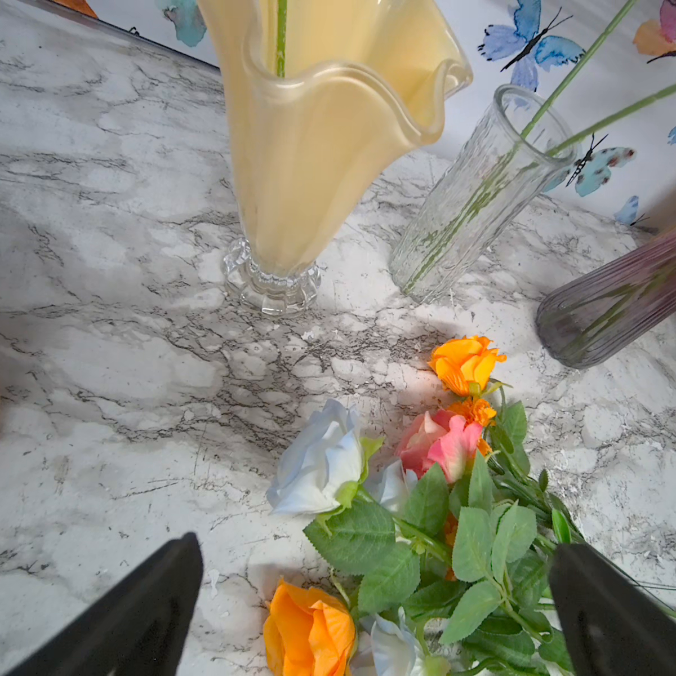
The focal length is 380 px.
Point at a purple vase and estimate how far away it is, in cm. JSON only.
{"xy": [608, 306], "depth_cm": 40.6}
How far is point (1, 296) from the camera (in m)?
0.275
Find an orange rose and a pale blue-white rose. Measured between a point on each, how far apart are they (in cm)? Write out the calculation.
Orange rose: pixel (307, 625), depth ≈ 23.3 cm
Pale blue-white rose: pixel (322, 458), depth ≈ 21.6 cm
Difference in the image plane ≈ 10.2 cm
Depth difference = 23.3 − 21.6 = 1.7 cm
Straight-line distance = √(difference in the image plane² + depth difference²) = √(10.2² + 1.7²) = 10.3 cm
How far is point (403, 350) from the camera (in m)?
0.390
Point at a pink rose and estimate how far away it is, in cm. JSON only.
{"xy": [439, 440], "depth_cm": 28.7}
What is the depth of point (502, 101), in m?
0.301
